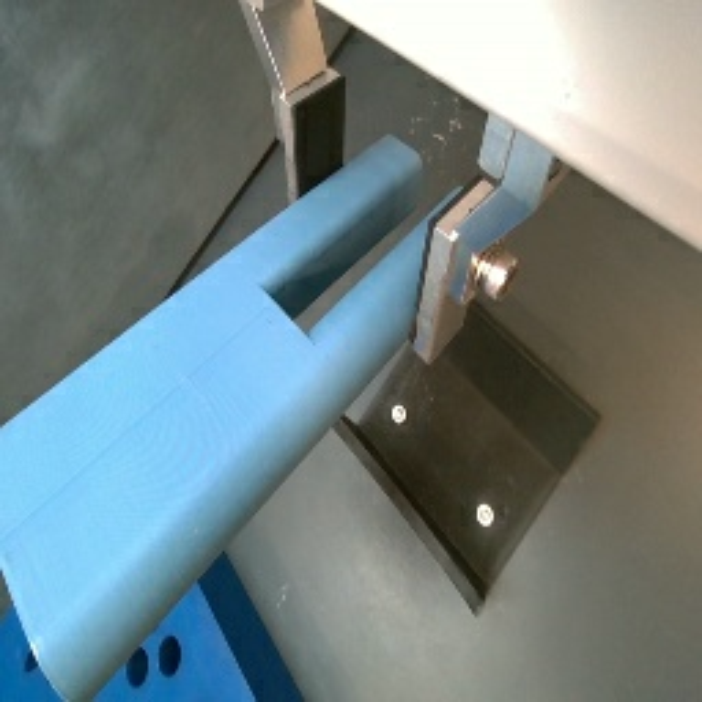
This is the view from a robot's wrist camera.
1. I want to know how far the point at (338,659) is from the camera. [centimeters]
approximately 29.3 centimeters
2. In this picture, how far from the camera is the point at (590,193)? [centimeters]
approximately 30.6 centimeters
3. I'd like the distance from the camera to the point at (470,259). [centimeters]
approximately 11.2 centimeters
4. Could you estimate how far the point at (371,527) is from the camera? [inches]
approximately 12.0 inches
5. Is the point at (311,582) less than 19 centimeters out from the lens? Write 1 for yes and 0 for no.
0
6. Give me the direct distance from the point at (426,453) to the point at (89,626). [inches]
approximately 9.4 inches
